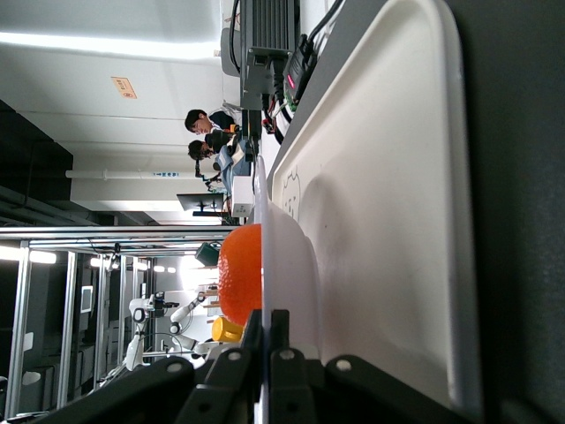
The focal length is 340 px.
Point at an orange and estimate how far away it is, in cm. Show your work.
Pixel: (240, 251)
Edge pixels: (239, 227), (239, 324)
Apparent size = 324 − 227 = 97 px
Actual size ≈ 5.8 cm
Distance from the camera = focal length × actual size ÷ apparent size = 340 × 5.8 ÷ 97 = 20.3 cm
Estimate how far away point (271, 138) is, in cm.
67.2
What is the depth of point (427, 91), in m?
0.12
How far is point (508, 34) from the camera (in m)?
0.09
